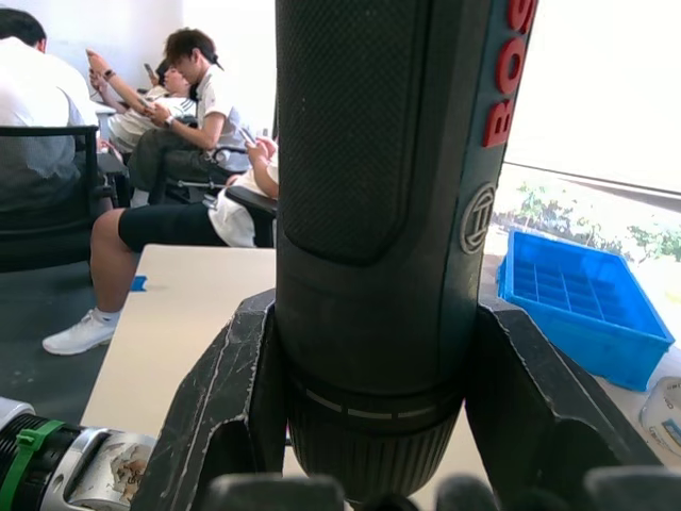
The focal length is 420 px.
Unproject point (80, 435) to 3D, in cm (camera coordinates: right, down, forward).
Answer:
(-14.4, 10.3, 23.2)

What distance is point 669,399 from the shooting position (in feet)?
1.346

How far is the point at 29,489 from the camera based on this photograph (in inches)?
8.21

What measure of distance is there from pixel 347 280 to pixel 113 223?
1.344 meters

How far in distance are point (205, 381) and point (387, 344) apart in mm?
28

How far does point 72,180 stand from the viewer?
1.225m

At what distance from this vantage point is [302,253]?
65 millimetres

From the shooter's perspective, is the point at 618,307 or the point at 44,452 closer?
the point at 44,452

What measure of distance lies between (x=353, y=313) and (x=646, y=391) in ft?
1.811

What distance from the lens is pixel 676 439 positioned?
0.384m

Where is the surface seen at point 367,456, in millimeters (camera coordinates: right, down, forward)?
(6, 37, 76)

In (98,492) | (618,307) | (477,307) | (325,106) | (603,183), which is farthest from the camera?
(603,183)

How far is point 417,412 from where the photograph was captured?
0.073m

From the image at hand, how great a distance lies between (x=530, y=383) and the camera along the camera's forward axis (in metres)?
0.061

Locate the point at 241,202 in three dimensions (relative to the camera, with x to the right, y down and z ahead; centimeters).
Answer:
(-27.5, -14.2, 119.5)

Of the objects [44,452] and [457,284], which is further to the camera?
[44,452]

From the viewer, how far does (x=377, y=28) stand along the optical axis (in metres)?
0.051

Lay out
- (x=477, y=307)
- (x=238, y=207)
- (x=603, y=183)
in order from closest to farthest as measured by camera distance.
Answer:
(x=477, y=307), (x=603, y=183), (x=238, y=207)

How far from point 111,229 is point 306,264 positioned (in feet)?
4.394

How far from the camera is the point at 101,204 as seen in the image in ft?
4.262

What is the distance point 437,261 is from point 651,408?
492mm

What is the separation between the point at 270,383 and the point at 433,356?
0.090 feet

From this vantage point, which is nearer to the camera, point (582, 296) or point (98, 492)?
point (98, 492)
